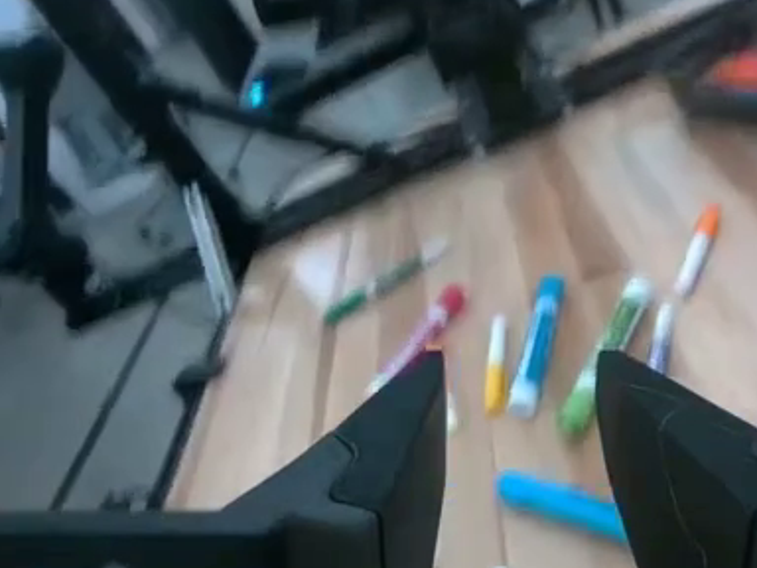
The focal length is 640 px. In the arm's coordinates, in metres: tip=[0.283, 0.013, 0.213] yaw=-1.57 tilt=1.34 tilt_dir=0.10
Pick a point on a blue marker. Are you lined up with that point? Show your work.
Blue marker: pixel (533, 363)
Where the gripper would land, going straight down: below the picture
Gap right in the picture ≈ -0.049 m
Gap up in the picture ≈ 0.223 m
Picture right, in the arm's axes = (cos(yaw), sin(yaw)) = (cos(-1.57), sin(-1.57)) = (0.001, -1.000)
Picture up, in the arm's axes = (-sin(yaw), cos(yaw)) = (1.000, 0.001)
Move = gap right · picture right + gap up · picture up = -0.049 · (0.001, -1.000) + 0.223 · (1.000, 0.001) = (0.223, 0.049) m
Target = tip + move = (0.283, 0.013) + (0.223, 0.049) = (0.506, 0.062) m
Length of the move = √(0.223² + 0.049²) = 0.228 m
Lined up (within 0.02 m)? 0.228 ≥ 0.02, so no
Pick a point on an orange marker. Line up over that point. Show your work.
Orange marker: pixel (708, 221)
Where the gripper would land, going straight down: below the picture
Gap right in the picture ≈ 0.092 m
Gap up in the picture ≈ 0.312 m
Picture right, in the arm's axes = (cos(yaw), sin(yaw)) = (cos(-1.57), sin(-1.57)) = (0.001, -1.000)
Picture up, in the arm's axes = (-sin(yaw), cos(yaw)) = (1.000, 0.001)
Move = gap right · picture right + gap up · picture up = 0.092 · (0.001, -1.000) + 0.312 · (1.000, 0.001) = (0.312, -0.092) m
Target = tip + move = (0.283, 0.013) + (0.312, -0.092) = (0.595, -0.079) m
Length of the move = √(0.312² + (-0.092)²) = 0.325 m
Already lined up (within 0.02 m)? 0.325 ≥ 0.02, so no
